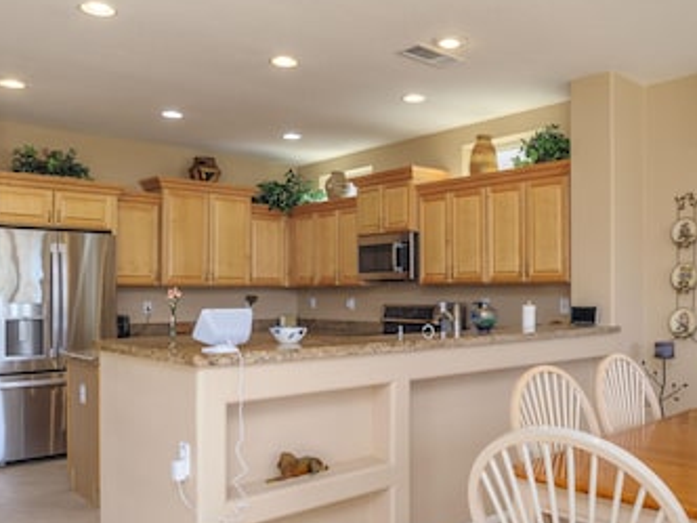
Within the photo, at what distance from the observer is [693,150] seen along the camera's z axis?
14.0ft

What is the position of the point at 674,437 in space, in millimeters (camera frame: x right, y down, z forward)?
(1205, 651, 2404)

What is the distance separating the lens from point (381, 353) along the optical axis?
9.78 feet

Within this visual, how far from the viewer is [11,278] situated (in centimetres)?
531

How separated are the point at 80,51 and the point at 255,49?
100 centimetres

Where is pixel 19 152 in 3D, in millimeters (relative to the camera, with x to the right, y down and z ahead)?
(-2537, -842, 5579)

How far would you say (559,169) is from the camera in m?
4.50

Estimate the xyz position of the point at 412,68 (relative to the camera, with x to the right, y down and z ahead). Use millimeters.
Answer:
(412, -1202, 4285)

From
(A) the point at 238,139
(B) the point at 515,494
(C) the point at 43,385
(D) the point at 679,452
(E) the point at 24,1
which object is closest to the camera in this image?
(B) the point at 515,494

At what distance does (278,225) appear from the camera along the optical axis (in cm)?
701

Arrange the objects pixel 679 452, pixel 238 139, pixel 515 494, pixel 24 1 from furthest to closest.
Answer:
pixel 238 139, pixel 24 1, pixel 679 452, pixel 515 494

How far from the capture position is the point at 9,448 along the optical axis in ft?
17.3

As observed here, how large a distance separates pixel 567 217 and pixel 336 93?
71.9 inches

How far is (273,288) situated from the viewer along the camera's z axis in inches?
293

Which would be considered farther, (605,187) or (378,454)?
(605,187)

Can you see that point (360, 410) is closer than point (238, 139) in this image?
Yes

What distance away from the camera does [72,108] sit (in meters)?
5.42

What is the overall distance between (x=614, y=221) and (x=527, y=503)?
2.46 m

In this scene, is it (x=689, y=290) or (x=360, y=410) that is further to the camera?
(x=689, y=290)

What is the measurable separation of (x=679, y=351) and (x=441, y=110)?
2473mm

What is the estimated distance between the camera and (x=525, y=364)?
12.0 ft

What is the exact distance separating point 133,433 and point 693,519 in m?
2.20

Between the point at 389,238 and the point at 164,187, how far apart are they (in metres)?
2.09
